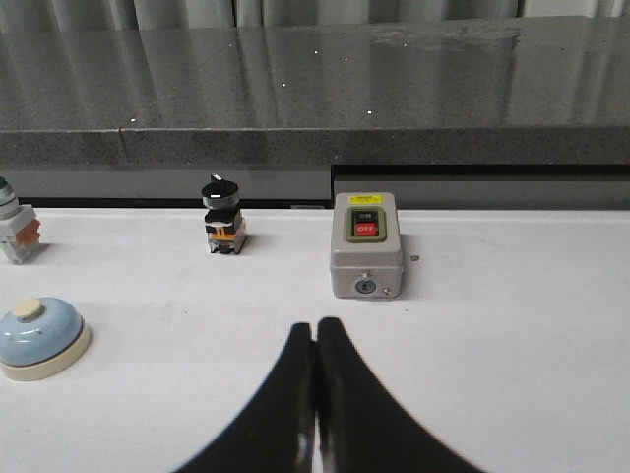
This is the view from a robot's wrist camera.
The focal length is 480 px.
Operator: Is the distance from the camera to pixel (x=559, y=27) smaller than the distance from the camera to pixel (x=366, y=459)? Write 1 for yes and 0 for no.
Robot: 0
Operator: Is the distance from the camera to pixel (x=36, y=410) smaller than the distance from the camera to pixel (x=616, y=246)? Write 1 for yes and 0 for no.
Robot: 1
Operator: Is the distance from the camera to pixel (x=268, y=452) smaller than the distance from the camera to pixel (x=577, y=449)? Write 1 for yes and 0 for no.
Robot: 1
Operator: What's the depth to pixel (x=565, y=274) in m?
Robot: 0.42
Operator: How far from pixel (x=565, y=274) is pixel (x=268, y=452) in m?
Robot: 0.42
